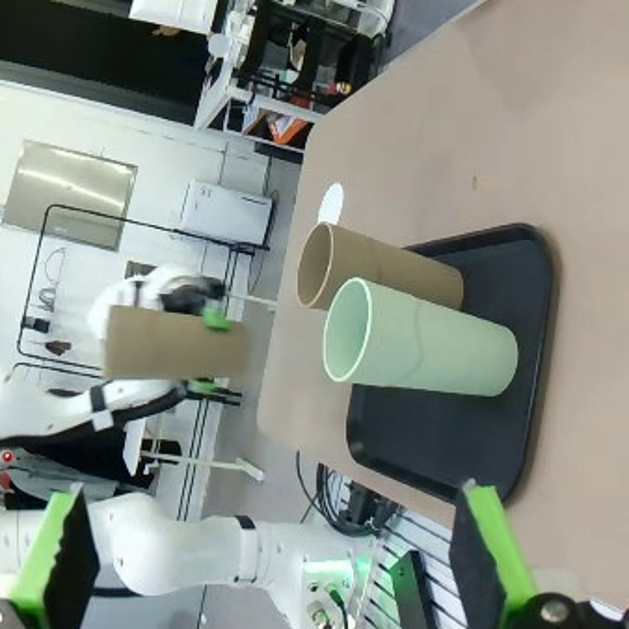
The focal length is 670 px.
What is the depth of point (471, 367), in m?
0.55
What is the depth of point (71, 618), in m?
0.11
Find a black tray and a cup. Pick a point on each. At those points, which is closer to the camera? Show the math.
Black tray: at (432, 441), depth ≈ 66.6 cm
Cup: at (388, 339), depth ≈ 51.0 cm
Comparison: 51.0 < 66.6
Closer: cup
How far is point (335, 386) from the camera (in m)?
0.93
